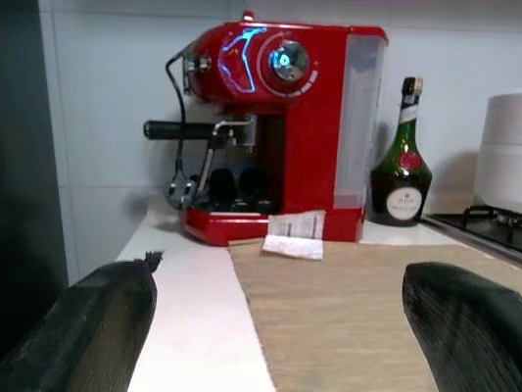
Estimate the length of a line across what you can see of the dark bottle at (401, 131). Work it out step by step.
True size ≈ 23.3 cm
Opposite edges: (399, 225), (403, 81)
Apparent size = √((403 - 399)² + (225 - 81)²) = 144 px
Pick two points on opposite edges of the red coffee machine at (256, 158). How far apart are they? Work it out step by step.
True size ≈ 25.6 cm
Opposite edges: (247, 238), (273, 22)
Apparent size = √((273 - 247)² + (238 - 22)²) = 218 px
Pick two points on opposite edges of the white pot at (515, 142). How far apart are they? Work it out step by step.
True size ≈ 16.6 cm
Opposite edges: (515, 92), (515, 211)
Apparent size = 211 - 92 = 119 px
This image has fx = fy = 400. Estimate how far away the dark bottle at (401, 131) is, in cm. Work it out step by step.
Distance from the camera = focal length · true size / apparent size = 400 · 23.3 / 144 = 64.7 cm
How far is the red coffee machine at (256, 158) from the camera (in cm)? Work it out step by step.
Distance from the camera = focal length · true size / apparent size = 400 · 25.6 / 218 = 47.0 cm
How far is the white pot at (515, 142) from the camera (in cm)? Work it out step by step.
Distance from the camera = focal length · true size / apparent size = 400 · 16.6 / 119 = 55.8 cm
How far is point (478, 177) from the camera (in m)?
0.624
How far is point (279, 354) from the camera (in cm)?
26.6
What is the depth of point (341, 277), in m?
0.412
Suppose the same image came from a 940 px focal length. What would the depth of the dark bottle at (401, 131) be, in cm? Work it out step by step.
Distance from the camera = focal length · true size / apparent size = 940 · 23.3 / 144 = 152.1 cm
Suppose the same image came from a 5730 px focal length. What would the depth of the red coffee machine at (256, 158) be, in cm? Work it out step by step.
Distance from the camera = focal length · true size / apparent size = 5730 · 25.6 / 218 = 672.9 cm
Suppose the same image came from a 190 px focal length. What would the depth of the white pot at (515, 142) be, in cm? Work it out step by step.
Distance from the camera = focal length · true size / apparent size = 190 · 16.6 / 119 = 26.5 cm
